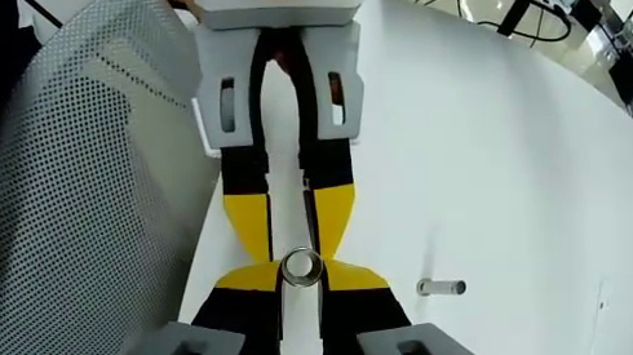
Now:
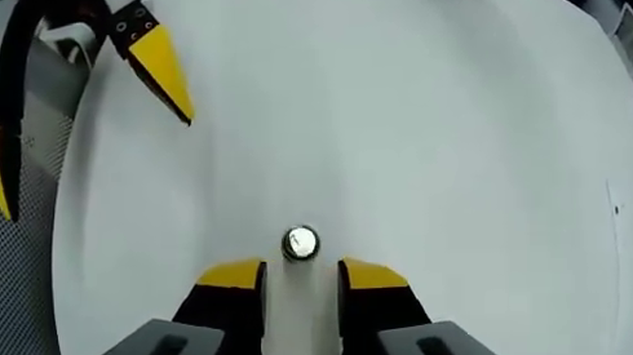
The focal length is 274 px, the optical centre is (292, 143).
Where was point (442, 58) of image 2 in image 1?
[517, 167]
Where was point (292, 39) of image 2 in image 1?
[427, 131]
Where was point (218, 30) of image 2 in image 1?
[373, 104]
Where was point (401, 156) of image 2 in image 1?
[478, 238]
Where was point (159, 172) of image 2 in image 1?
hidden
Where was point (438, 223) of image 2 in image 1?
[487, 285]
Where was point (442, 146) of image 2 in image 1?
[502, 235]
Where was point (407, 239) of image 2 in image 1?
[469, 291]
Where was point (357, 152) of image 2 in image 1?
[456, 231]
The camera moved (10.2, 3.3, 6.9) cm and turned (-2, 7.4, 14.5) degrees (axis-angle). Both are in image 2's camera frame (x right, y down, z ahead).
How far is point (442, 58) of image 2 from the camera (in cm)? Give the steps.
Match in image 1: (517, 167)
Lens distortion: too large to triangulate
Depth by eye ~ 21.5 cm
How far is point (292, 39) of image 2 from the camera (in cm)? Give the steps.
Match in image 1: (427, 131)
Lens distortion: too large to triangulate
Depth by eye ~ 21.8 cm
